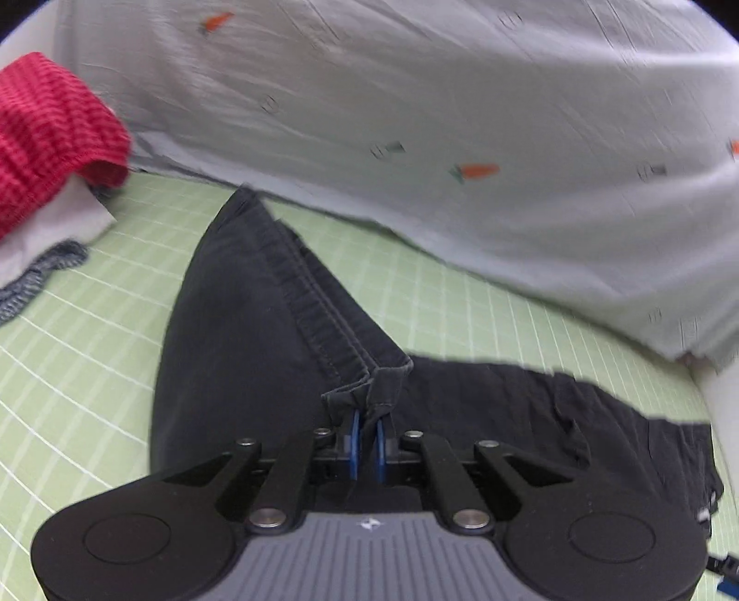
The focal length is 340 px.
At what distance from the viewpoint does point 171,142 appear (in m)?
0.519

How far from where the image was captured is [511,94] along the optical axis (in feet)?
1.122

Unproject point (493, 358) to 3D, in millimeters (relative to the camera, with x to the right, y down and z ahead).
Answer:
(151, 30, 398)

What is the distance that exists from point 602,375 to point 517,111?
0.408 meters

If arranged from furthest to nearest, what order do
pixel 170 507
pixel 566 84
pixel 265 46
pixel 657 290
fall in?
pixel 657 290, pixel 265 46, pixel 566 84, pixel 170 507

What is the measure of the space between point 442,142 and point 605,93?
0.256m

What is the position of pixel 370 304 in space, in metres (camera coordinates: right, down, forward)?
(0.001, -0.033, 0.402)

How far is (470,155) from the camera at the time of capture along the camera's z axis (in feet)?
1.420

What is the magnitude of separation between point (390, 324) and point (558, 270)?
32.3 cm

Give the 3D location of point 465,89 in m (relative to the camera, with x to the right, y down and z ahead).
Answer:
(0.127, -0.322, 0.357)

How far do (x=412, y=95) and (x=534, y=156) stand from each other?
0.629ft

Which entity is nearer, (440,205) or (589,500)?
(589,500)

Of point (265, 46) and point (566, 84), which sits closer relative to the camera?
point (566, 84)

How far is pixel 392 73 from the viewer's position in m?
0.363

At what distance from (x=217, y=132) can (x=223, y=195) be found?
0.139m

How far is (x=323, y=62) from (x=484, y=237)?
37.2 cm

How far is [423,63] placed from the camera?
0.341 m

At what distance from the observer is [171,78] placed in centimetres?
41.9

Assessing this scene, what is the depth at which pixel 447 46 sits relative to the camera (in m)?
0.314

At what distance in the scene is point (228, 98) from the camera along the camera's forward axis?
0.442 meters

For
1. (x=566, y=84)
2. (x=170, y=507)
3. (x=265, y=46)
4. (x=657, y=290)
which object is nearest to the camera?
(x=170, y=507)

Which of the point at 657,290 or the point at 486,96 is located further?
the point at 657,290

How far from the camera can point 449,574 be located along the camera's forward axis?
44 millimetres
